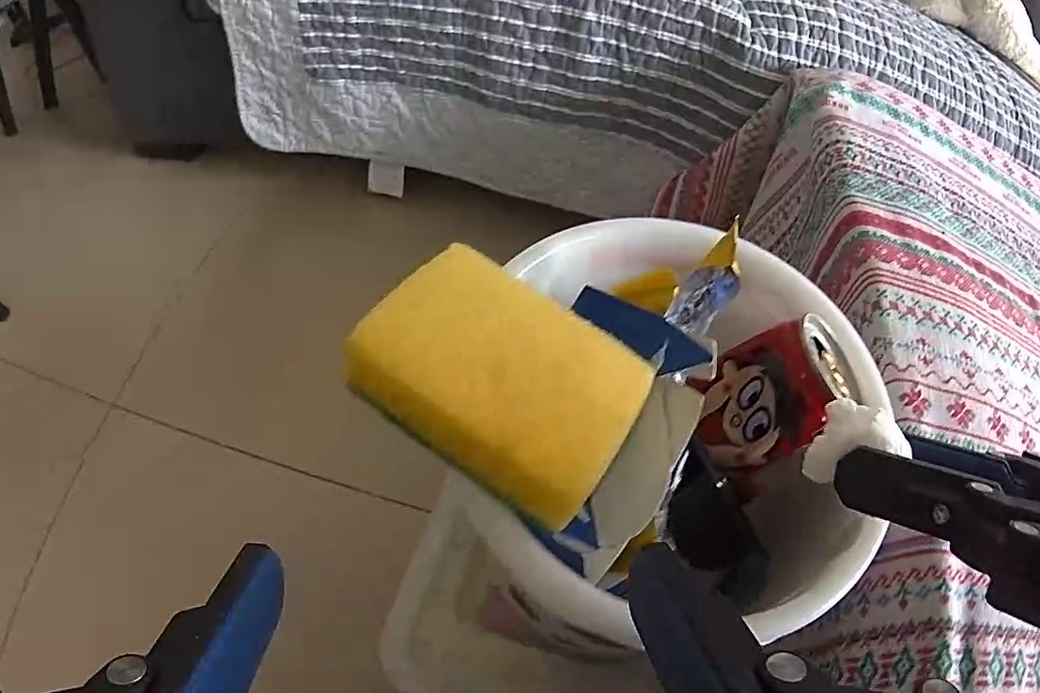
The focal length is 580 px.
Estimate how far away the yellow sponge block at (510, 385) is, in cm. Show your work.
Actual size ~ 8.2 cm
Edges: (384, 298), (612, 456)
Apparent size = sqrt((612 - 384)**2 + (456 - 298)**2) = 277 px
Depth = focal length * actual size / apparent size = 580 * 8.2 / 277 = 17.2 cm
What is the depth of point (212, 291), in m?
0.602
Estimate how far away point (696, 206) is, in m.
0.464
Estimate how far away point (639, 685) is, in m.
0.311
